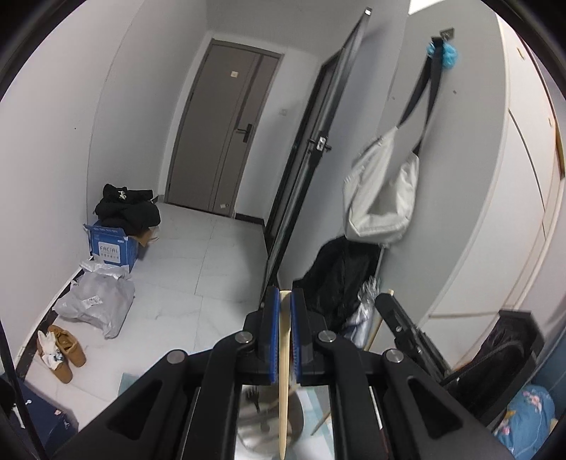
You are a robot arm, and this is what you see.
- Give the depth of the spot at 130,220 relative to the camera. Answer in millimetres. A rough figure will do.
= 949
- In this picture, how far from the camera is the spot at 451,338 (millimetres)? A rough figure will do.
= 517
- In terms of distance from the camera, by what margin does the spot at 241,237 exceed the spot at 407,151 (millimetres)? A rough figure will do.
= 1593
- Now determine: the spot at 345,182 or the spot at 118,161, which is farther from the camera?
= spot at 118,161
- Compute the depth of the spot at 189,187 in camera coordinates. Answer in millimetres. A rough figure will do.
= 2247
